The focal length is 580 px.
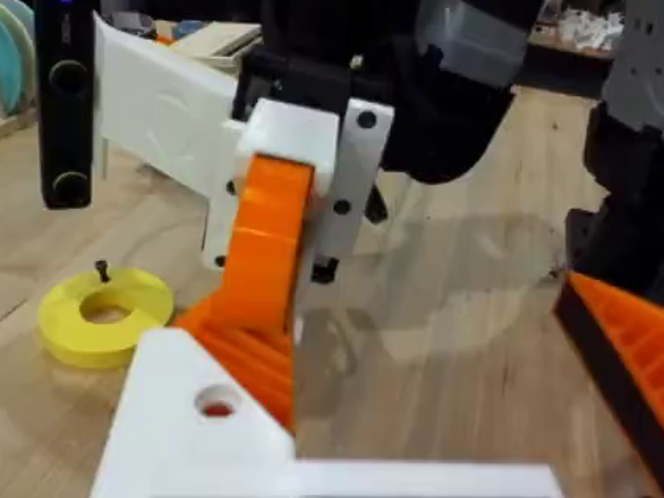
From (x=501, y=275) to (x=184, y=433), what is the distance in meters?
0.417

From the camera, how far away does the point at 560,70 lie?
2118mm

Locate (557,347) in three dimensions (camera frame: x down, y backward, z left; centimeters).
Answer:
(7.2, -43.2, -16.4)

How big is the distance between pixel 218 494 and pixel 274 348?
0.205ft

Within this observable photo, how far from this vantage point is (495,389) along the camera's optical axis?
38.9 cm

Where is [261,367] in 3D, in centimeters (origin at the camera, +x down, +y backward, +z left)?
(3.2, -15.5, 1.9)

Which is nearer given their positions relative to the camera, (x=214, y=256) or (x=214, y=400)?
(x=214, y=400)

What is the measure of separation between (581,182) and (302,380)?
0.446 meters

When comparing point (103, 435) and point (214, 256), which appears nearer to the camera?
point (214, 256)

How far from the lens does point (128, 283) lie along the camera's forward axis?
0.408 meters

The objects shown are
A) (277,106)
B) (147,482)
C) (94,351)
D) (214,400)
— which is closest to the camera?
(147,482)

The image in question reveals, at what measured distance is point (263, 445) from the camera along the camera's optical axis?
12.1 centimetres

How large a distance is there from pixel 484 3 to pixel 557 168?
1.430 ft

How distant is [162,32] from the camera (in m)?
0.963

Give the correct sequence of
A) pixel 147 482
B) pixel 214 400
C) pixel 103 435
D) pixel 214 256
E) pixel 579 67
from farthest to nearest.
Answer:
pixel 579 67 → pixel 103 435 → pixel 214 256 → pixel 214 400 → pixel 147 482

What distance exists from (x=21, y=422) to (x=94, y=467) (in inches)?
2.17

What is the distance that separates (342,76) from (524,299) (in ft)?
0.993

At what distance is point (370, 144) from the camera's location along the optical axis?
0.781 ft

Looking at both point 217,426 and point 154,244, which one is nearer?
point 217,426

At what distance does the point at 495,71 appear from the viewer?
316 mm

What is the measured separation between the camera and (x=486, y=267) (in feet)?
1.656

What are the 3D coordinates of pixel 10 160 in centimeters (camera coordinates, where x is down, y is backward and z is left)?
(-9.0, -56.5, 32.7)

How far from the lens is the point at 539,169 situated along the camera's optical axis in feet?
2.239
